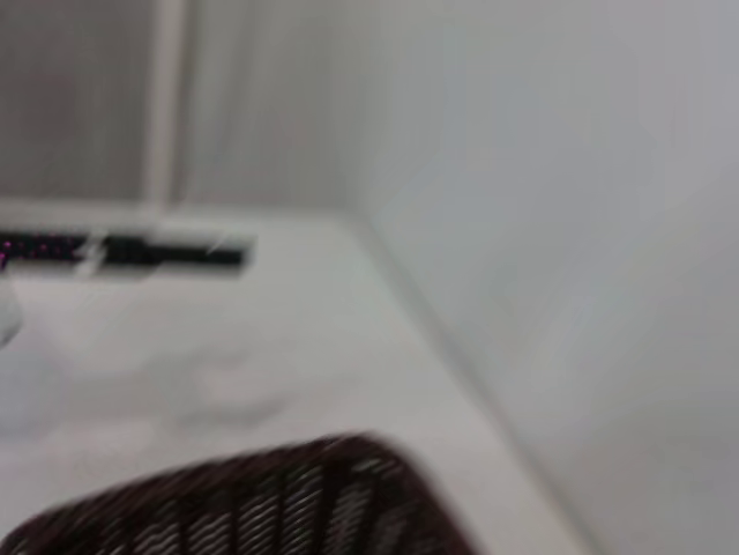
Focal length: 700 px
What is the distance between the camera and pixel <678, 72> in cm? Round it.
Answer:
43
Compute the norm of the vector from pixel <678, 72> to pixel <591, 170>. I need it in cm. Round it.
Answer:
9
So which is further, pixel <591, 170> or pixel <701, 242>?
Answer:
pixel <591, 170>
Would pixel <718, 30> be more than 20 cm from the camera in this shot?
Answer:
yes
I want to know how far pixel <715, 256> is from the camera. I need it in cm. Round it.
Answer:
42
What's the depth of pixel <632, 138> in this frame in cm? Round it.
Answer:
46
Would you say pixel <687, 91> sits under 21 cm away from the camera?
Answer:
no
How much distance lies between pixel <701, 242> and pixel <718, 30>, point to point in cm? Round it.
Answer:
12
